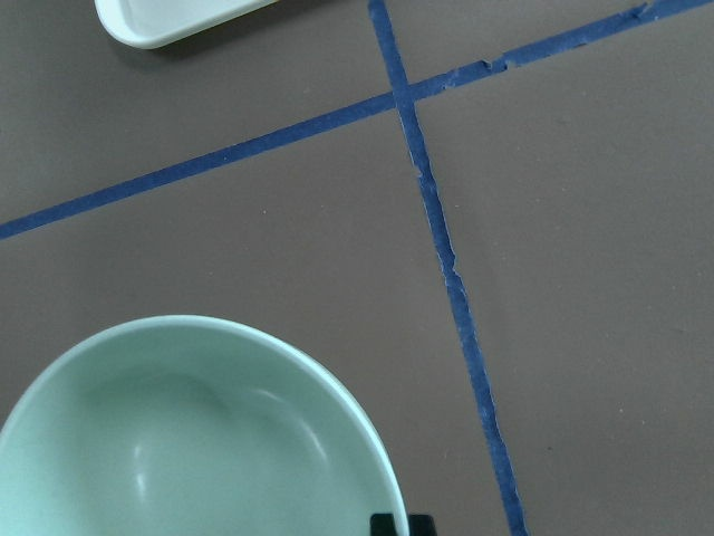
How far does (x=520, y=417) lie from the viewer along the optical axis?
28.9cm

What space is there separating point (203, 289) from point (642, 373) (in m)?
0.258

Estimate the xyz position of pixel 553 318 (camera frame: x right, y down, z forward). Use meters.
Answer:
(0.108, 0.029, 0.285)

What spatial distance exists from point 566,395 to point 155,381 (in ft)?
0.699

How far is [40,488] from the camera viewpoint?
0.180 metres

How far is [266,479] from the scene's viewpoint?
19.5 centimetres

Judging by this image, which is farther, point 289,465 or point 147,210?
point 147,210

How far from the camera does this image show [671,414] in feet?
0.899

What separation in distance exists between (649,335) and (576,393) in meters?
0.050

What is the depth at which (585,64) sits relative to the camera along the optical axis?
10.95 inches

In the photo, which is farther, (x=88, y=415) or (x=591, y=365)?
(x=591, y=365)

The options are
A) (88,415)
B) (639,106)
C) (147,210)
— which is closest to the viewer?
(88,415)

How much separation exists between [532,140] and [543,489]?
194 mm

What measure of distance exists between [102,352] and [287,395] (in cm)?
6.8

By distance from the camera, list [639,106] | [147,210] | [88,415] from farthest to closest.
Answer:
[147,210] > [639,106] > [88,415]

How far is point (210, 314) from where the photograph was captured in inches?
12.78

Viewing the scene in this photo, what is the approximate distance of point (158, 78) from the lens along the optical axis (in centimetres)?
32.7

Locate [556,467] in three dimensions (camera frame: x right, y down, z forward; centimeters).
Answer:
(11.0, 11.1, 28.6)

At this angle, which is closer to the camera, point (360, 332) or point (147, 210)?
point (360, 332)

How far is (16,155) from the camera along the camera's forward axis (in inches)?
13.76

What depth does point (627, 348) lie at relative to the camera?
0.911 feet

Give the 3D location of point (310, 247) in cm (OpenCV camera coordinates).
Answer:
(-2.9, -1.1, 31.1)

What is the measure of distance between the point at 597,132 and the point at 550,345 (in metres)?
0.118
